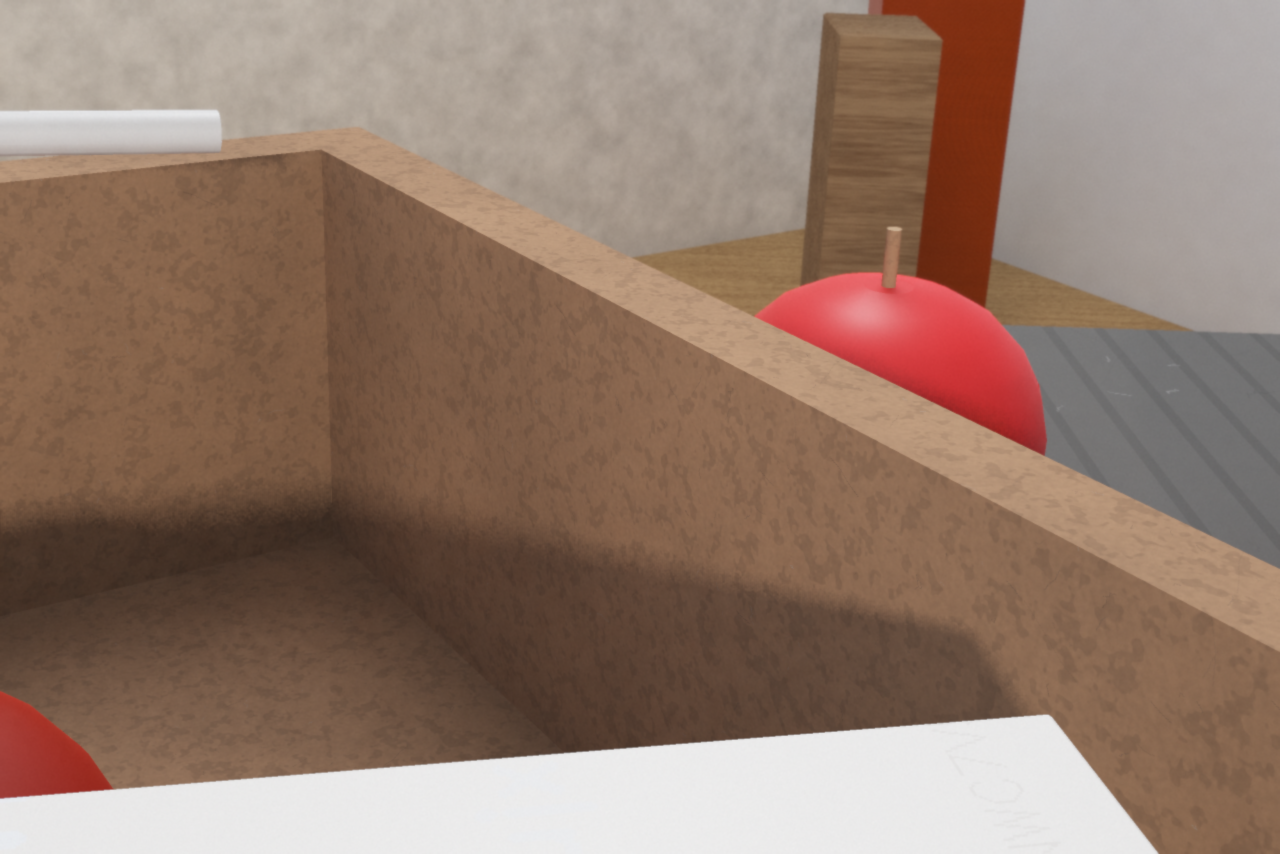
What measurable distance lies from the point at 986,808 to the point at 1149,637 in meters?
0.034

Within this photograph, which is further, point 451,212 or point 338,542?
point 338,542

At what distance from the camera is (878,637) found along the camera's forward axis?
0.587ft

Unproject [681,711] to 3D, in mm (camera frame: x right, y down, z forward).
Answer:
(5, 37, 215)

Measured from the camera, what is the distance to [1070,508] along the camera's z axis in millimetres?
160

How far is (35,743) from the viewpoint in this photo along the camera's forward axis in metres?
0.156

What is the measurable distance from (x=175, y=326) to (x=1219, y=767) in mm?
187

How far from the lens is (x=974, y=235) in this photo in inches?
114.09

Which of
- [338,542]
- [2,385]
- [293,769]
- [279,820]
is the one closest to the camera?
[279,820]

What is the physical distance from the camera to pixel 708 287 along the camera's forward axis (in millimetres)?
3463

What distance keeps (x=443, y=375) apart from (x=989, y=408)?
89 mm

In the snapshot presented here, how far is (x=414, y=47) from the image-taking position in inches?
124.13

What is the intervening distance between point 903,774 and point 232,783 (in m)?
0.049

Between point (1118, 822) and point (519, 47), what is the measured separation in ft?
10.738

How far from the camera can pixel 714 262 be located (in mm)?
3627

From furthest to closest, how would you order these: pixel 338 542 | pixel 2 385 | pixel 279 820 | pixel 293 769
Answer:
pixel 338 542 > pixel 2 385 > pixel 293 769 > pixel 279 820

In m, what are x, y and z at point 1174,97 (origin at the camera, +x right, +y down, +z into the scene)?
(1.051, -0.648, 3.276)

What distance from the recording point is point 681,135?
360.0 cm

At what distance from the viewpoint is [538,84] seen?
10.967 ft

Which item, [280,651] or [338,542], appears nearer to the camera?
[280,651]

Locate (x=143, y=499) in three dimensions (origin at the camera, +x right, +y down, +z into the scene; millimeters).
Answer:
(-84, 12, 281)

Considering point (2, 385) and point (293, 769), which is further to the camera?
point (2, 385)

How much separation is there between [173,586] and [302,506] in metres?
0.027
